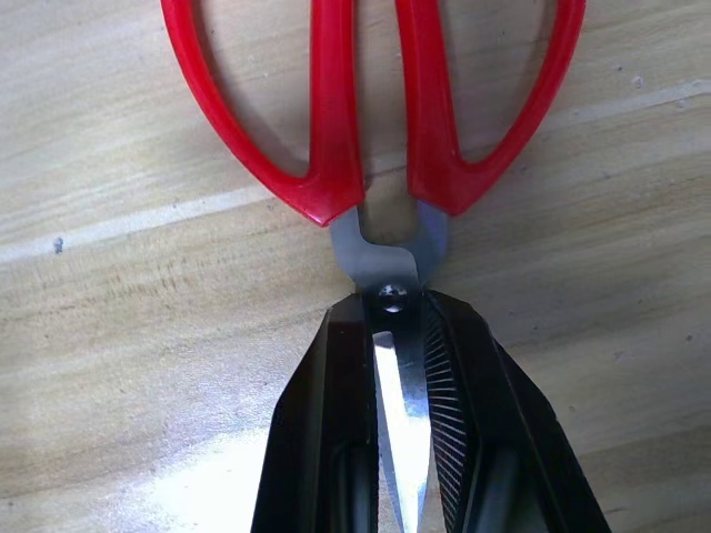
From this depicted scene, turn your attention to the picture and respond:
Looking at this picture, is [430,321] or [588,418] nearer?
[430,321]

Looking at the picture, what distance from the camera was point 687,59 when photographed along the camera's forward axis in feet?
0.340

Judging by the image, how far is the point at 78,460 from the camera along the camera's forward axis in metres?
0.111

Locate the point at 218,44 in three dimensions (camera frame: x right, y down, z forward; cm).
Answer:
(-3.1, -5.2, 10.0)

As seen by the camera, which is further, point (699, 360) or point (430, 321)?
point (699, 360)

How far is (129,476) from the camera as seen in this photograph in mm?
112

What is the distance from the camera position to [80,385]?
109mm

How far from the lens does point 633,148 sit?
10.5 centimetres

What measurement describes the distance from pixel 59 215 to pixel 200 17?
0.192 ft

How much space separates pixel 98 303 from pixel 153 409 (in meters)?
0.030

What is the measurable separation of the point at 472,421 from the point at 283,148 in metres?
0.073

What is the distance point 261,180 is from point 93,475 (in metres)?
0.088

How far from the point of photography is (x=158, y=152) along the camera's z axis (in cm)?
10.4

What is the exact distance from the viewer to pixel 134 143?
10.4 centimetres

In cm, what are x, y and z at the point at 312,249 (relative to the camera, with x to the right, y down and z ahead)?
(-1.0, -0.4, 10.6)

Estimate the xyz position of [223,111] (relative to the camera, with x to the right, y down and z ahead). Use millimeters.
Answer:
(-29, -35, 98)

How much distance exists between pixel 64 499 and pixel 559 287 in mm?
138

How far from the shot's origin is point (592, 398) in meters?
0.110

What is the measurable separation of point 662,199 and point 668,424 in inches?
2.29

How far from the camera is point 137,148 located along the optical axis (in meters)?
0.104
